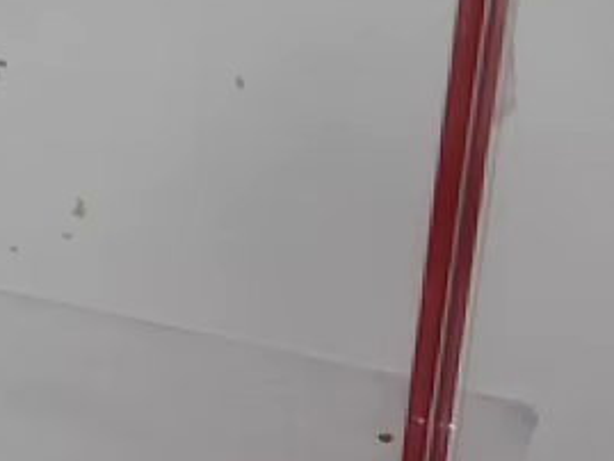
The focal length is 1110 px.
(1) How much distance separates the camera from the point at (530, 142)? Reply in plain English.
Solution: The point at (530, 142) lies at roughly 245 millimeters from the camera.
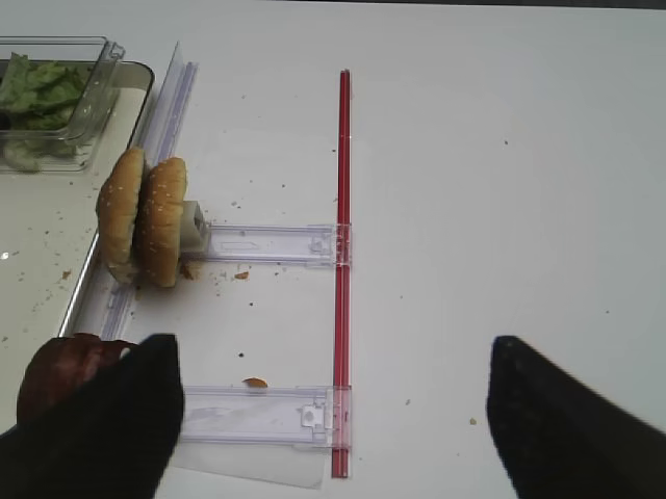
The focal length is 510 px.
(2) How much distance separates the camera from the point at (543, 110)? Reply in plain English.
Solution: The point at (543, 110) lies at roughly 514 millimeters from the camera.
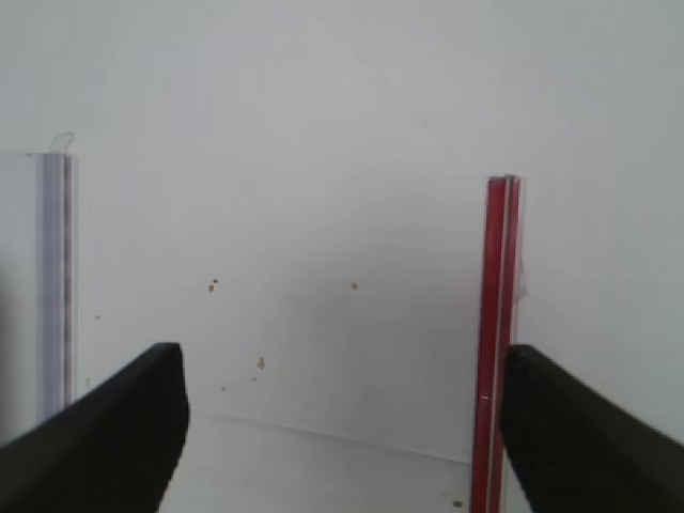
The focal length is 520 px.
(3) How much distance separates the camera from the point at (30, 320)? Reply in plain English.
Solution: The point at (30, 320) lies at roughly 203 millimeters from the camera.
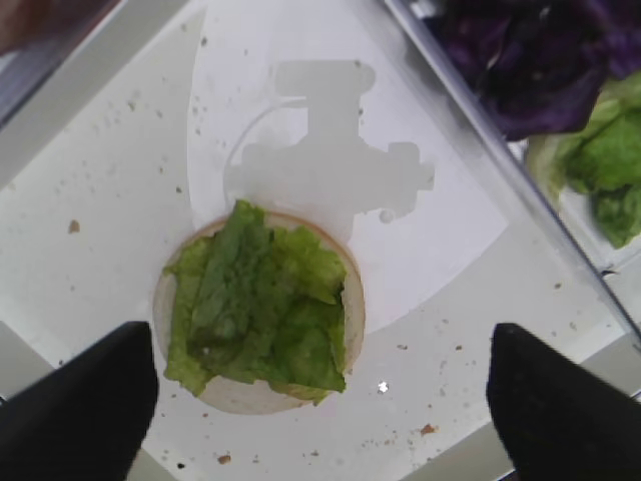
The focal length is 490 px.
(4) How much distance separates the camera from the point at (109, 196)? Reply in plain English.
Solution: The point at (109, 196) lies at roughly 217 millimeters from the camera.
